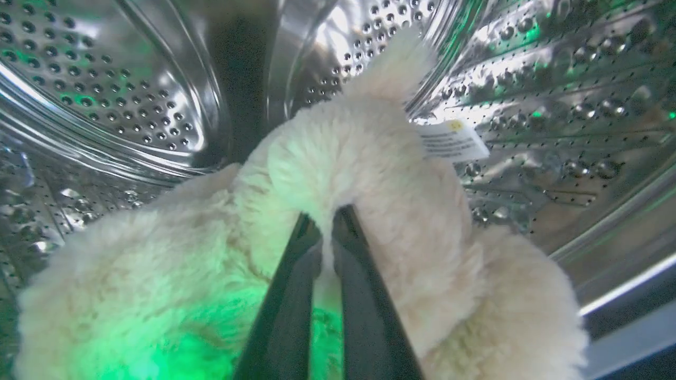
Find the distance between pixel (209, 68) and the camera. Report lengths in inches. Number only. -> 10.2
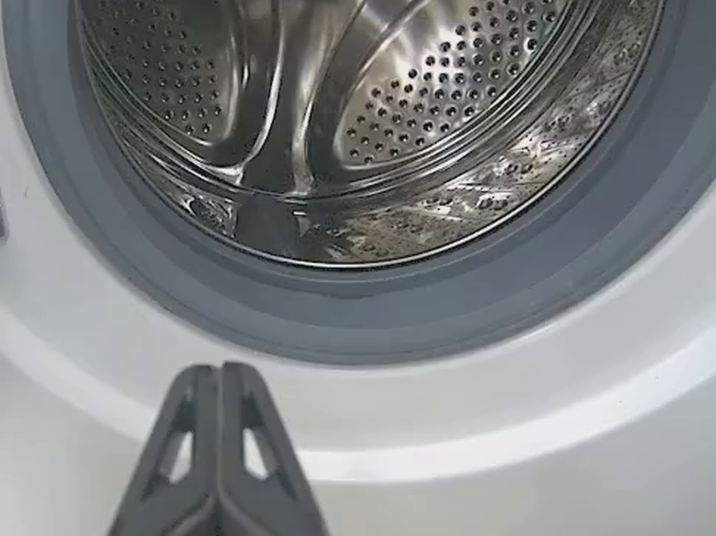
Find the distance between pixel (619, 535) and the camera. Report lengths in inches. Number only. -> 19.4
